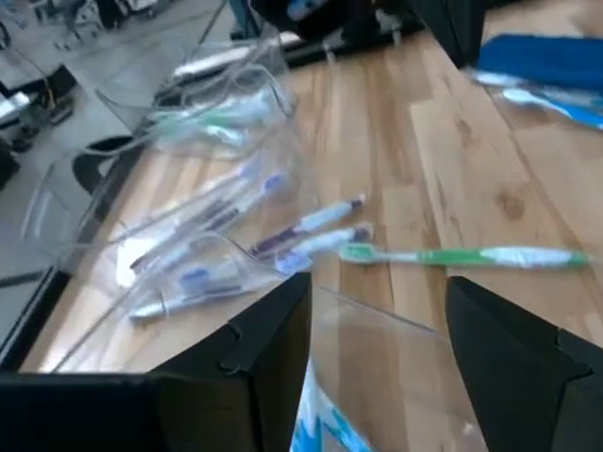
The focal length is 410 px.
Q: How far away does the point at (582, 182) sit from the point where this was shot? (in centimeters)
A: Somewhere near 31.8 centimeters.
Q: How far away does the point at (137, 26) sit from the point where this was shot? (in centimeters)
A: Somewhere near 510.6 centimeters.
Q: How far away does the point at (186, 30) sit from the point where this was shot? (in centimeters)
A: Somewhere near 420.0 centimeters.
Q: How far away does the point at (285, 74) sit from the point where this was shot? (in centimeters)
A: Somewhere near 61.6 centimeters.
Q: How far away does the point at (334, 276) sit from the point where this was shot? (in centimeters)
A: Somewhere near 34.7 centimeters.
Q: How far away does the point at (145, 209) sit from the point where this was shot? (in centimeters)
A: Somewhere near 54.5 centimeters.
